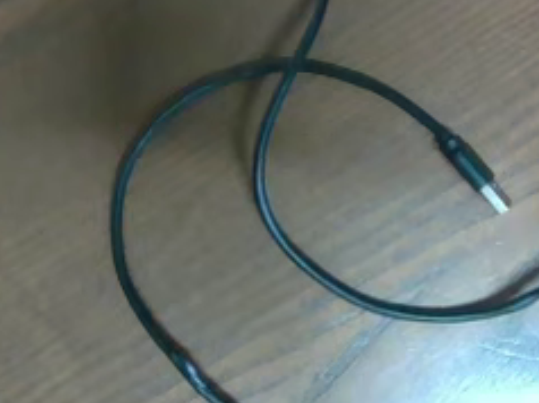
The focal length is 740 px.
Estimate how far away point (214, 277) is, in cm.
29.9
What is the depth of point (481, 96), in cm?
30.0
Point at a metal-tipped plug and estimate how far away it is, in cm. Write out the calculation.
Position in the image: (465, 159)
Opposite edges: (443, 135), (507, 209)
Size in the image = √((507 − 443)² + (209 − 135)²) = 98 px
Actual size ≈ 3.9 cm
Depth = focal length × actual size / size in the image = 740 × 3.9 / 98 = 29.4 cm
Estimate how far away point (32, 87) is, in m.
0.313
